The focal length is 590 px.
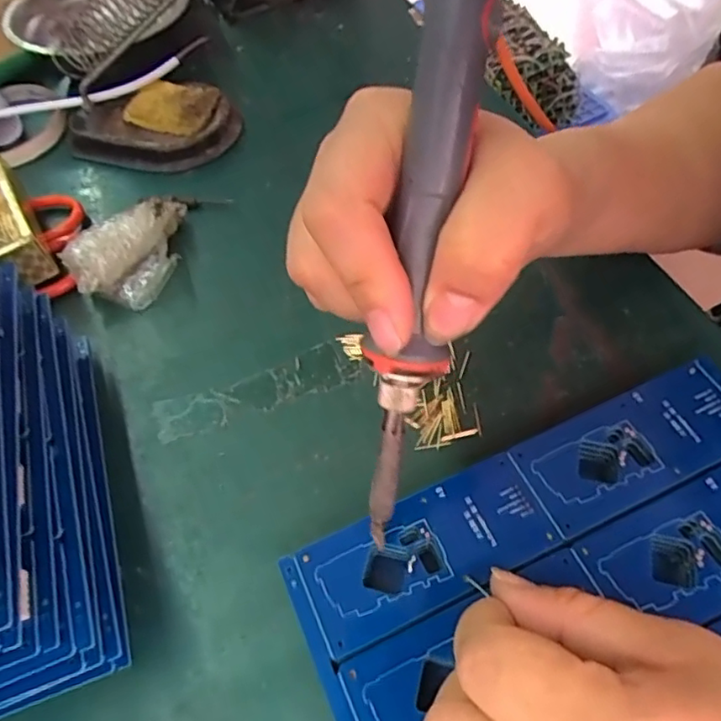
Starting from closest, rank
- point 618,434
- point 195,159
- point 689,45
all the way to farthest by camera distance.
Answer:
1. point 618,434
2. point 195,159
3. point 689,45

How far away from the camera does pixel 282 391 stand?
10.67 inches

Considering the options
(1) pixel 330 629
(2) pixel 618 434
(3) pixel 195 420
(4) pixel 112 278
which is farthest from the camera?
(4) pixel 112 278

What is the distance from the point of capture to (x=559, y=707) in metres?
0.129

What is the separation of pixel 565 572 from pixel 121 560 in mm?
167

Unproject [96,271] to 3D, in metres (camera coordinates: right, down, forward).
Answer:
(-0.133, -0.045, 0.297)

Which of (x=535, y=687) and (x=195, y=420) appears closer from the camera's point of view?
(x=535, y=687)

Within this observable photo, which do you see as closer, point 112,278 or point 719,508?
point 719,508

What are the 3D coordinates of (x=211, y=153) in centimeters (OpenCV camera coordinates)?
(-9.5, -13.2, 37.3)

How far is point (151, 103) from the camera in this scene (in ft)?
1.259

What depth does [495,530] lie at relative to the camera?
0.686 ft

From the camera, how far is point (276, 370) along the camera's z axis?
0.912ft

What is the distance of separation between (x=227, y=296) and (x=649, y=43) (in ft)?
4.771

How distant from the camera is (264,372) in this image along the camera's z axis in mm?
279

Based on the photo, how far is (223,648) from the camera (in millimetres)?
213

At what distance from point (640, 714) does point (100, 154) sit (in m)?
0.401

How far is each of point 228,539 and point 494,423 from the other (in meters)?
0.121

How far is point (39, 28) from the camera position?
0.434 meters

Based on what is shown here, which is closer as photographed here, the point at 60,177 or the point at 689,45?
the point at 60,177

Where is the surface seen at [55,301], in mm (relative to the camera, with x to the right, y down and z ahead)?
(-165, -32, 320)

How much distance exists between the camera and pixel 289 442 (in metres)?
0.256

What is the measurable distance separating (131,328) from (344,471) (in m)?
0.140

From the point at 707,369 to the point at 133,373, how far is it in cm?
25.7
